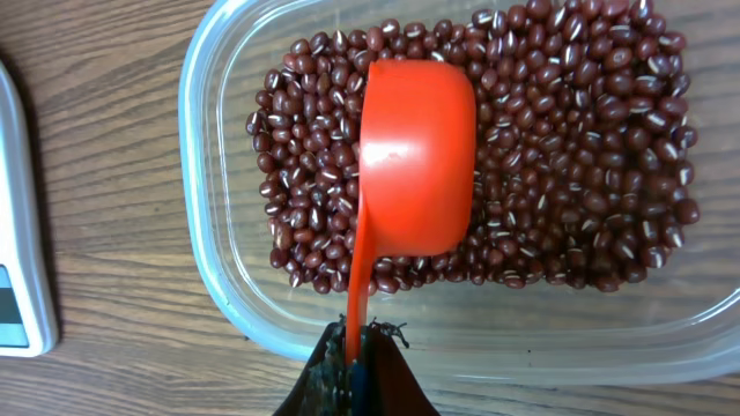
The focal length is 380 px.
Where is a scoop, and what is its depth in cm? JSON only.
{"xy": [417, 133], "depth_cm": 9.5}
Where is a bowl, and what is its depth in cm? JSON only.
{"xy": [546, 334], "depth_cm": 15.6}
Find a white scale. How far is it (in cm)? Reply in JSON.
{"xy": [29, 335], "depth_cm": 23.0}
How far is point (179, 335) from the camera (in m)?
0.216
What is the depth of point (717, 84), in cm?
13.4
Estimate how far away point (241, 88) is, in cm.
19.3
